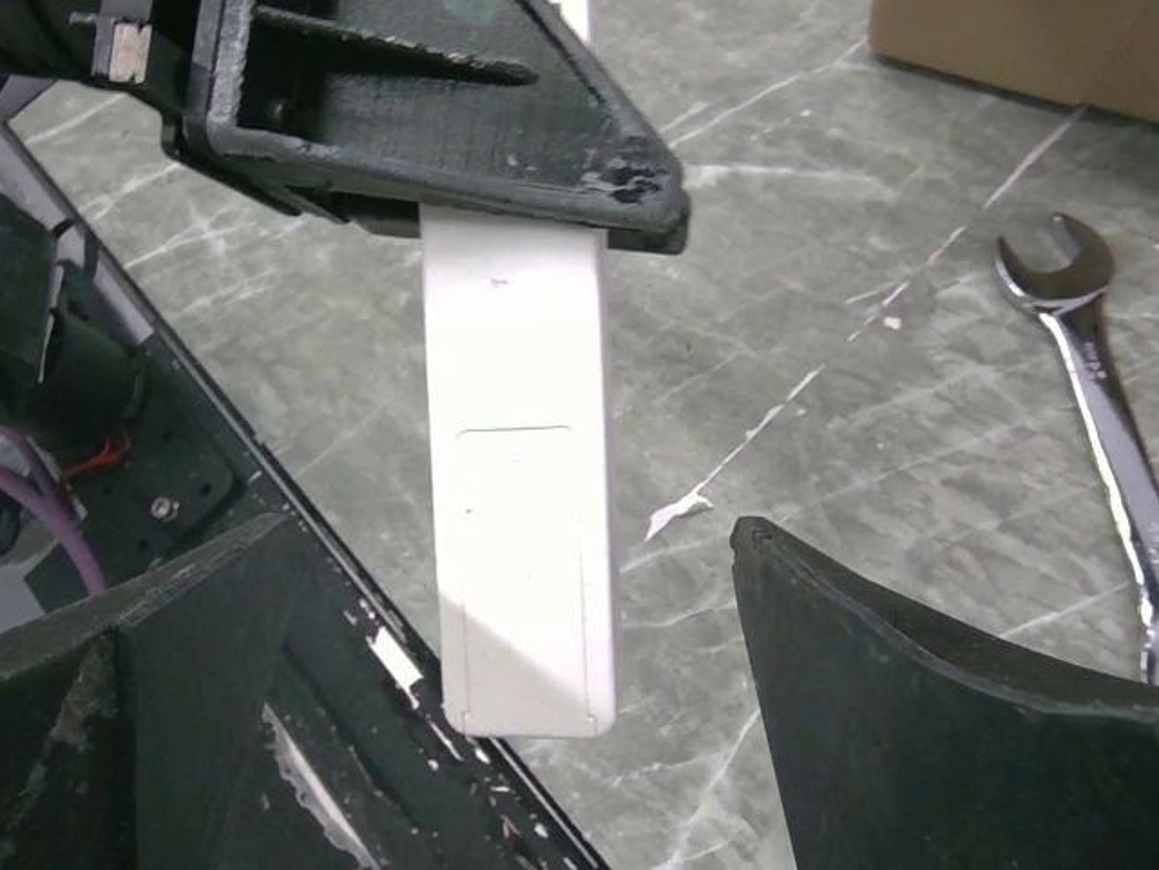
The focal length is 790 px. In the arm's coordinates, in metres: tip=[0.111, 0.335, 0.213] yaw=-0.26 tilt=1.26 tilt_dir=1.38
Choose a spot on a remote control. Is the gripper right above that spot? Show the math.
Remote control: pixel (518, 492)
Spot straight below the gripper: (512, 532)
Error right in the image: about 0.001 m
Error up in the image: about 0.008 m
Image right, in the arm's axes = (cos(yaw), sin(yaw)) = (cos(-0.26), sin(-0.26)) = (0.966, -0.257)
Image up, in the arm's axes = (-sin(yaw), cos(yaw)) = (0.257, 0.966)
Move = error right * image right + error up * image up = 0.001 * (0.966, -0.257) + 0.008 * (0.257, 0.966) = (0.003, 0.007) m
Target = tip + move = (0.111, 0.335) + (0.003, 0.007) = (0.114, 0.342) m
Length of the move = sqrt(0.003^2 + 0.007^2) = 0.008 m
Lined up (within 0.02 m)? 0.008 < 0.02, so yes
